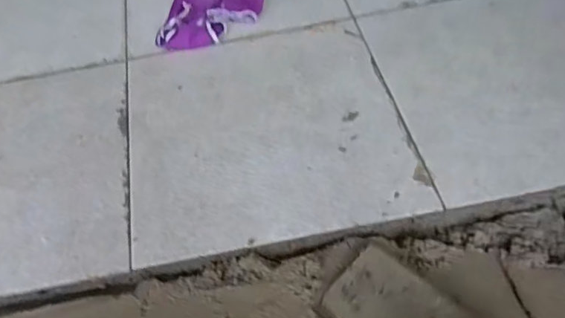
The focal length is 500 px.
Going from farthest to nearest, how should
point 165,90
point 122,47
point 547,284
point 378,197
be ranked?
point 122,47, point 165,90, point 378,197, point 547,284

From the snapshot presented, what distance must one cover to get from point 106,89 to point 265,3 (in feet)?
1.079

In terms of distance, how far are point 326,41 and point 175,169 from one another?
34.2 cm

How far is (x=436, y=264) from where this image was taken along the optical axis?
59.7cm

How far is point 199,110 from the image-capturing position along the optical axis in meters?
0.766

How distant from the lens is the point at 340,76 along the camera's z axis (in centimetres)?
79.3

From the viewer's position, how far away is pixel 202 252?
61.5cm

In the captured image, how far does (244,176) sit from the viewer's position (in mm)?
684

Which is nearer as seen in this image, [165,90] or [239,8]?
[165,90]

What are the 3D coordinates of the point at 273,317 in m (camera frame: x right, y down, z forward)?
(-0.011, 0.178, 0.559)

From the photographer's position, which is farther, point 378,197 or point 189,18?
point 189,18

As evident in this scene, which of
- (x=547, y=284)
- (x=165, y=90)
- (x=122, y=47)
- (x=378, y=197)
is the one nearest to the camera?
(x=547, y=284)

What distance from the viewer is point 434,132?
72.0 centimetres

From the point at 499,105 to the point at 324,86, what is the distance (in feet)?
0.831

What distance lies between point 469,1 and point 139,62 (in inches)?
23.00

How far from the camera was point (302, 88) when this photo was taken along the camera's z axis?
0.783m

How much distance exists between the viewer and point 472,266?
593 mm

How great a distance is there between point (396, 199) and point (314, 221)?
111 millimetres

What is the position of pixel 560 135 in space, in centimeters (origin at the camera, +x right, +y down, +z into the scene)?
(37.4, -3.2, 70.5)

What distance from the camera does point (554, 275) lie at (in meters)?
0.580

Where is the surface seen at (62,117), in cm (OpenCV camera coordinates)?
(-35.0, -6.7, 76.6)

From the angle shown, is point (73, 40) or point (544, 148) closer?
point (544, 148)

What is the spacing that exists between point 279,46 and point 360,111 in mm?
198
